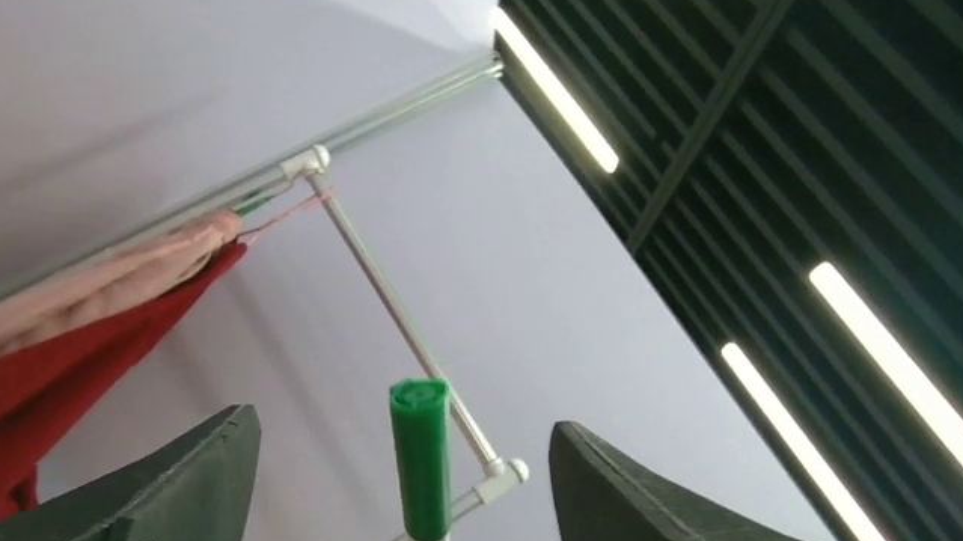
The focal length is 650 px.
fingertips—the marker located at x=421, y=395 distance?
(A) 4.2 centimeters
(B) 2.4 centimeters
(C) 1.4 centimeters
(B) 2.4 centimeters

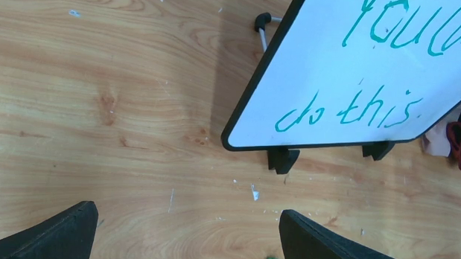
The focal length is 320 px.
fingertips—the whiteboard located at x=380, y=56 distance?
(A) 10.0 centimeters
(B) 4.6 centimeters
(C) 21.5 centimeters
(C) 21.5 centimeters

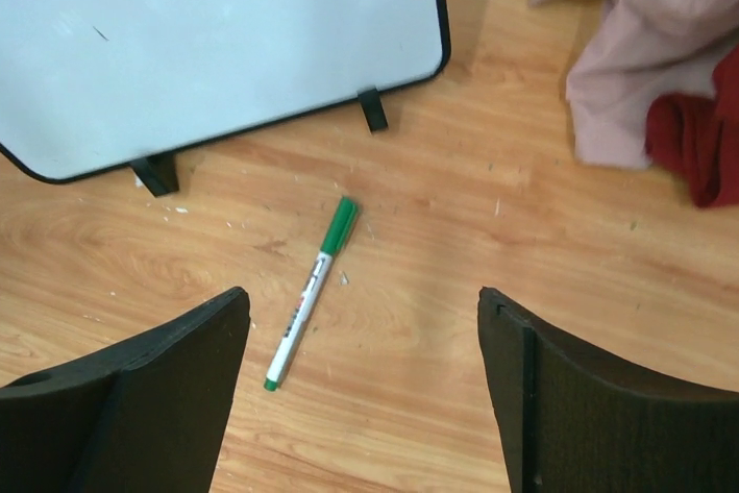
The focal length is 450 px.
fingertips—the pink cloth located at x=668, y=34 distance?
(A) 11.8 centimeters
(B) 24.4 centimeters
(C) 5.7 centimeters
(B) 24.4 centimeters

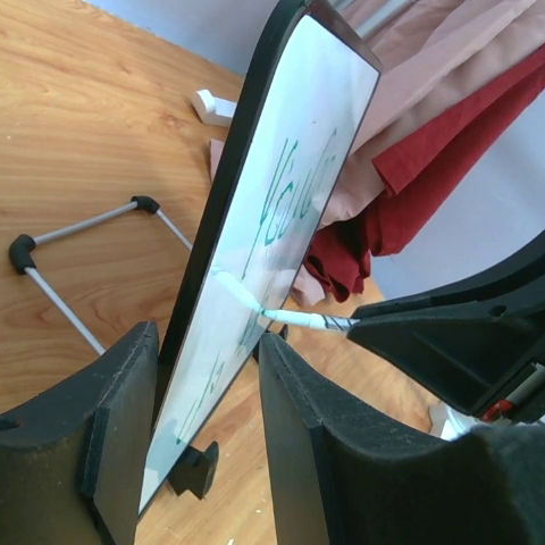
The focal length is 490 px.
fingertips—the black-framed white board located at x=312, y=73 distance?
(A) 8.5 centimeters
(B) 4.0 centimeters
(A) 8.5 centimeters

